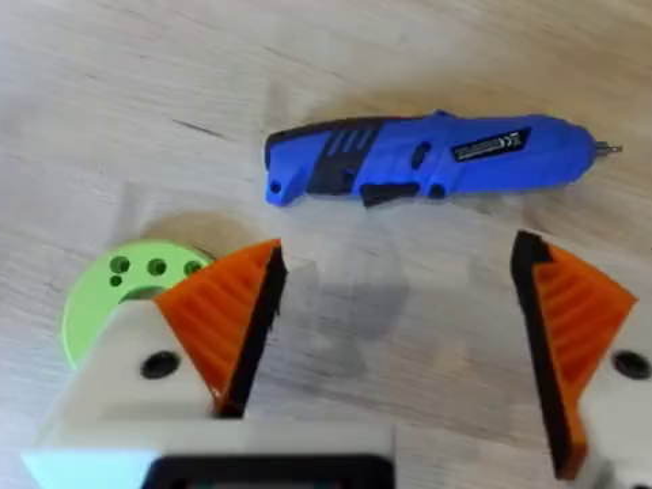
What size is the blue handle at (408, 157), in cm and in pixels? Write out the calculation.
Real size ≈ 20.3 cm
Endpoints: (268, 169), (597, 143)
Apparent size = √((597 - 268)² + (169 - 143)²) = 330 px
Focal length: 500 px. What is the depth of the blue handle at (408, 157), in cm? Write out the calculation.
Distance from the camera = focal length · real size / apparent size = 500 · 20.3 / 330 = 30.8 cm
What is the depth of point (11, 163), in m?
0.303
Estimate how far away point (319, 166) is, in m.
0.296
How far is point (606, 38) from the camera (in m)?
0.378
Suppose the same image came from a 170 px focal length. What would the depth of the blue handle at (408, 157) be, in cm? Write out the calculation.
Distance from the camera = focal length · real size / apparent size = 170 · 20.3 / 330 = 10.5 cm
